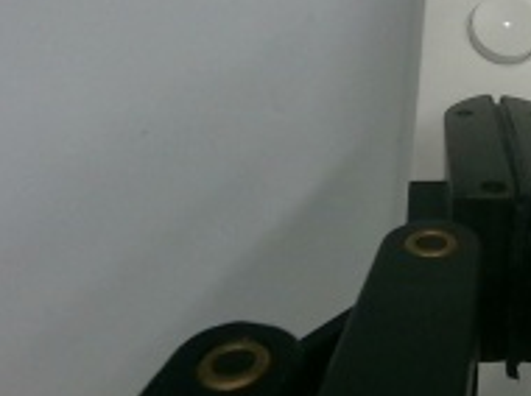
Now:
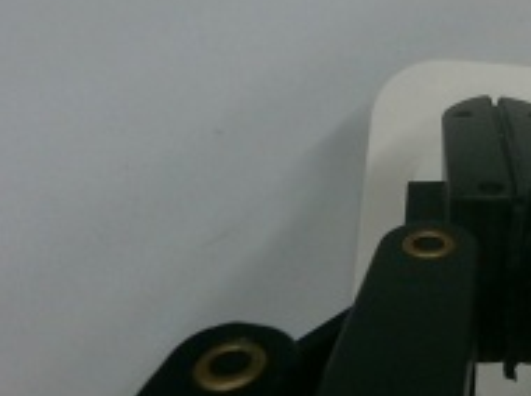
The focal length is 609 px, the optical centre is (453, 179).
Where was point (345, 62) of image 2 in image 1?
out of view
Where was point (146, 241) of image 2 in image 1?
out of view
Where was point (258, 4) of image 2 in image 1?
out of view
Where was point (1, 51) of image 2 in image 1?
out of view
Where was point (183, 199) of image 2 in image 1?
out of view
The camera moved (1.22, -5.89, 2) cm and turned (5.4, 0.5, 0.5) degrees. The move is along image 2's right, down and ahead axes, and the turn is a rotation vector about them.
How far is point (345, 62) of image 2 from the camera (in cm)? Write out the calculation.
Same point in image 1: out of view, so can't triangulate
Estimated depth ≈ 16.7 cm
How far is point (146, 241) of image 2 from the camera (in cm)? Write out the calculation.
Same point in image 1: out of view, so can't triangulate
Estimated depth ≈ 14.2 cm
